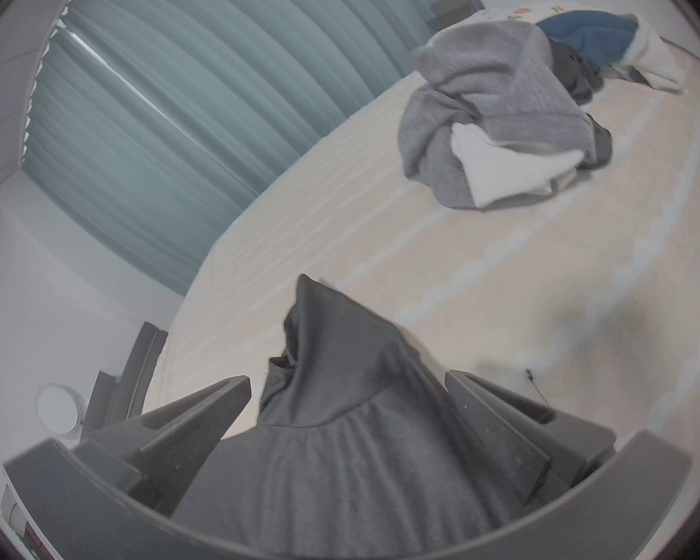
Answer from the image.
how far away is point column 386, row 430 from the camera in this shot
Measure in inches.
~5 in
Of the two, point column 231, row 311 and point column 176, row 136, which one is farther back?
point column 176, row 136
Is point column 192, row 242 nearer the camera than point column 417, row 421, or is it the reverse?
point column 417, row 421
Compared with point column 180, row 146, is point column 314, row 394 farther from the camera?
no
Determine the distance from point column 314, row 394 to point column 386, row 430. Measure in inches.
~3 in
